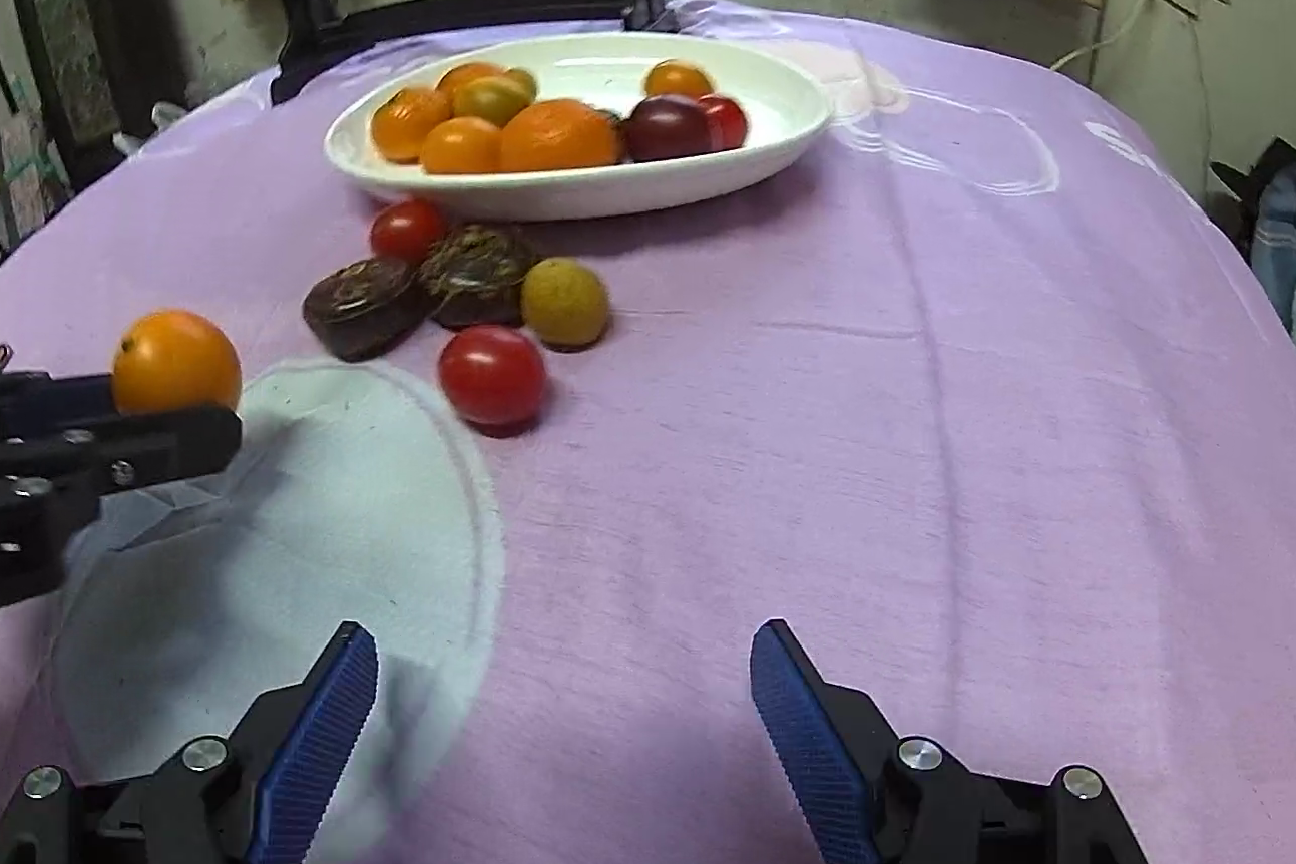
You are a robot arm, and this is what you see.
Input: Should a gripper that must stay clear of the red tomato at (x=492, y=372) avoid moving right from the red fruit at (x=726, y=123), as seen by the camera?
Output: No.
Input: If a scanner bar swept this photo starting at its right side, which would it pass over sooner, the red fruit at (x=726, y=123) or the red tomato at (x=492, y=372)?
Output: The red fruit.
